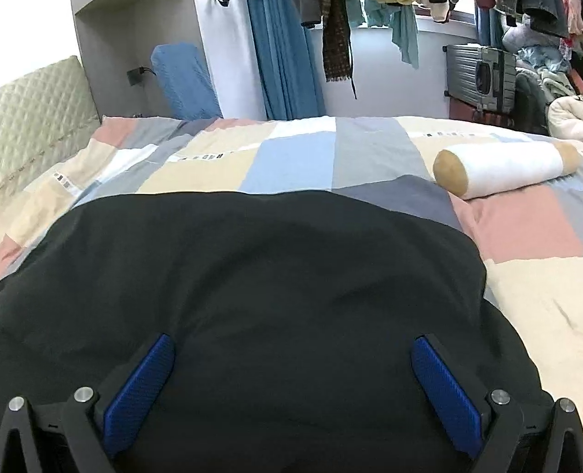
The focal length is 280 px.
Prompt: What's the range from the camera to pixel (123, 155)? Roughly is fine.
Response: ~755 millimeters.

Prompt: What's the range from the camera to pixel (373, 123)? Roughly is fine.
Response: ~648 millimeters.

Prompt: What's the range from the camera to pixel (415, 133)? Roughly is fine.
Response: ~566 millimeters.

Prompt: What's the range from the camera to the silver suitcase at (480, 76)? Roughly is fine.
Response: ~1155 millimeters.

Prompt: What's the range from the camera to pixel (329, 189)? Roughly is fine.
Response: ~414 millimeters.

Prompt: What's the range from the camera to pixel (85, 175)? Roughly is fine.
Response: ~656 millimeters.

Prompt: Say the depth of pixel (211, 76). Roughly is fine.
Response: ~1214 millimeters.

